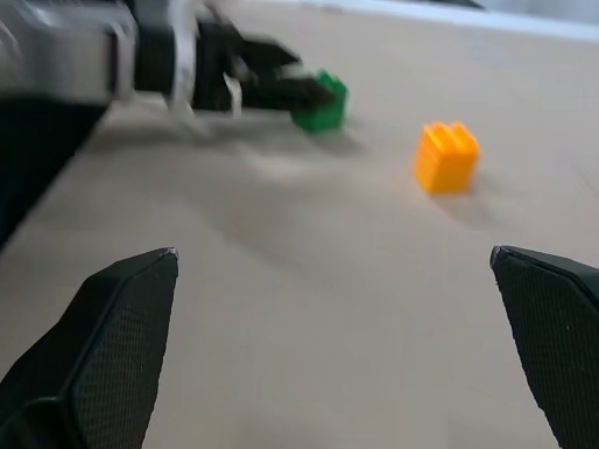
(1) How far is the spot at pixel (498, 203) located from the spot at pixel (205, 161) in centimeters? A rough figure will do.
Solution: 22 centimeters.
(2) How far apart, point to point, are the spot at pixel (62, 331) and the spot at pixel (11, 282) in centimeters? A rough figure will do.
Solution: 21 centimeters.
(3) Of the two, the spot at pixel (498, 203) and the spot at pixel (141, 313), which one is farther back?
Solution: The spot at pixel (498, 203).
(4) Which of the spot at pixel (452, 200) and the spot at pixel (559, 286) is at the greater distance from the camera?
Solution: The spot at pixel (452, 200).
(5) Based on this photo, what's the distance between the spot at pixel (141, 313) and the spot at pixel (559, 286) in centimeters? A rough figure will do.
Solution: 7 centimeters.
